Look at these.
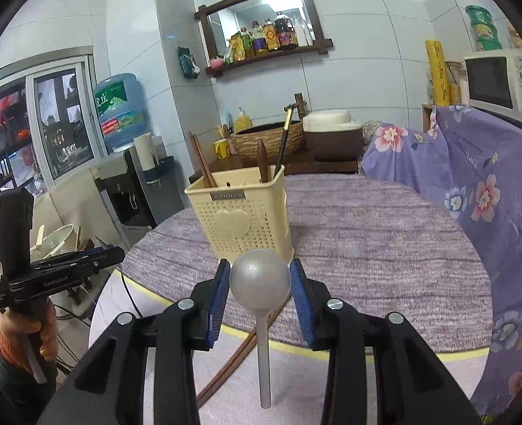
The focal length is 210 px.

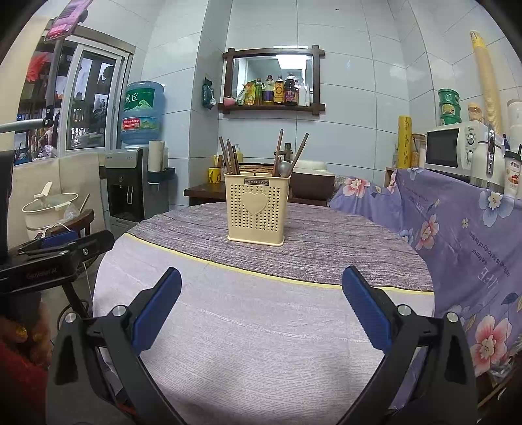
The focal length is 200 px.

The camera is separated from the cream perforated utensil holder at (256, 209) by 43.2cm.
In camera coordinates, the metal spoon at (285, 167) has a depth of 44.8cm.
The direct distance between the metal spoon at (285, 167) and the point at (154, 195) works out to 90.8cm.
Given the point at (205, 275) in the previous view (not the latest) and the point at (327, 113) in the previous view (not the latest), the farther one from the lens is the point at (327, 113) in the previous view (not the latest).
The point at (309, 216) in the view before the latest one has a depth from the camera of 45.0cm.
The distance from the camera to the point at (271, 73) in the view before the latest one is 102.8cm.
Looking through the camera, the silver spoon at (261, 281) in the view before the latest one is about 11.3cm away.
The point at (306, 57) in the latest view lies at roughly 114.8cm from the camera.
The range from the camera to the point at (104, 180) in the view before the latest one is 91.5cm.
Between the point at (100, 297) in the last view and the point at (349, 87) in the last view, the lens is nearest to the point at (100, 297) in the last view.
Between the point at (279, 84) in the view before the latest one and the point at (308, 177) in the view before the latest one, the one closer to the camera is the point at (308, 177) in the view before the latest one.
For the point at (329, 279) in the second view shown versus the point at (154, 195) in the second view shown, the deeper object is the point at (154, 195) in the second view shown.
